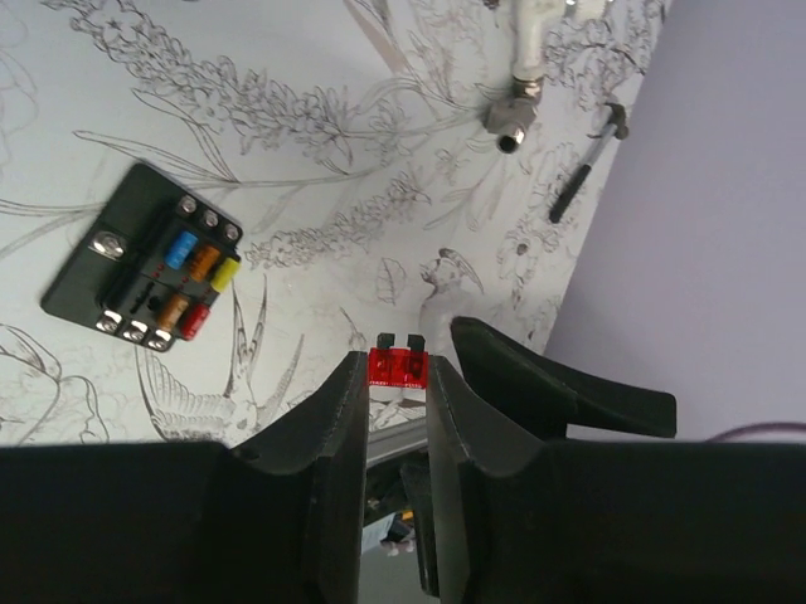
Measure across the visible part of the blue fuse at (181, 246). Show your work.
Actual span ~ 1.9 cm
Edges: (169, 266), (190, 234)
Span in pixels = sqrt((190 - 169)**2 + (266 - 234)**2) = 38 px
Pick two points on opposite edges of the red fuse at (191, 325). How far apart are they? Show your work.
Actual span ~ 1.9 cm
Edges: (184, 336), (204, 306)
Span in pixels = sqrt((204 - 184)**2 + (336 - 306)**2) = 36 px
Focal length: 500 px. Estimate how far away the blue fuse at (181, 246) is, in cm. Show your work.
Distance from the camera = focal length * actual span / span in pixels = 500 * 1.9 / 38 = 25.0 cm
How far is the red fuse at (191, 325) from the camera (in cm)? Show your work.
Distance from the camera = focal length * actual span / span in pixels = 500 * 1.9 / 36 = 26.4 cm
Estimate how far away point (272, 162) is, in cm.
29.4
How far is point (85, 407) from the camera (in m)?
0.27
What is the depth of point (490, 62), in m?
0.40
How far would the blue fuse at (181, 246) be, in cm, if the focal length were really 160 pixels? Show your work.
Distance from the camera = focal length * actual span / span in pixels = 160 * 1.9 / 38 = 8.0 cm
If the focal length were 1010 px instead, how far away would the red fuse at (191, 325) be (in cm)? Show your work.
Distance from the camera = focal length * actual span / span in pixels = 1010 * 1.9 / 36 = 53.3 cm
